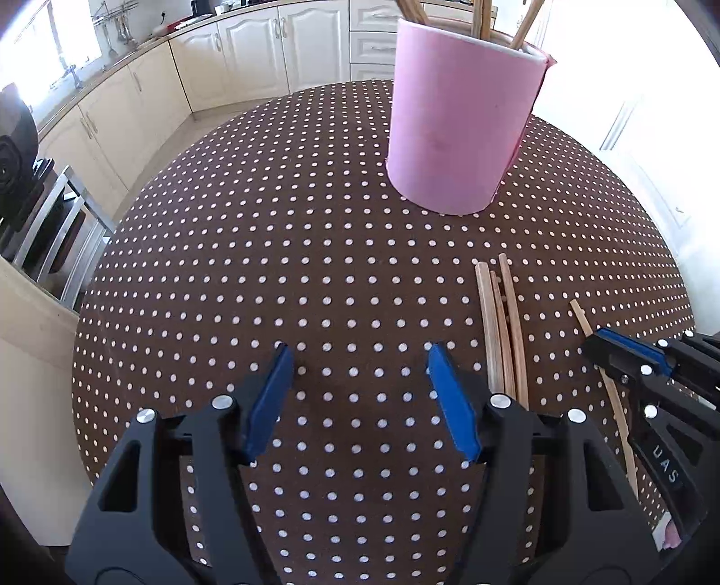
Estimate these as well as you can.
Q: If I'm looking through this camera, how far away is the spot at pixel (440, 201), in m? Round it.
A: Its depth is about 0.16 m.
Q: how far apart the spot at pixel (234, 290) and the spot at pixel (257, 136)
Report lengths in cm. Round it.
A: About 15 cm apart.
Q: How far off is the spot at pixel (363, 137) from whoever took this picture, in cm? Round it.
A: It's roughly 21 cm from the lens.
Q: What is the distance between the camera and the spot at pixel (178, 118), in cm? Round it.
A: It's 134 cm away.
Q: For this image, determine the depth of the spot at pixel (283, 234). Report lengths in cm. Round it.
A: 16 cm, roughly.
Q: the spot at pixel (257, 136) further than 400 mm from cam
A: nope
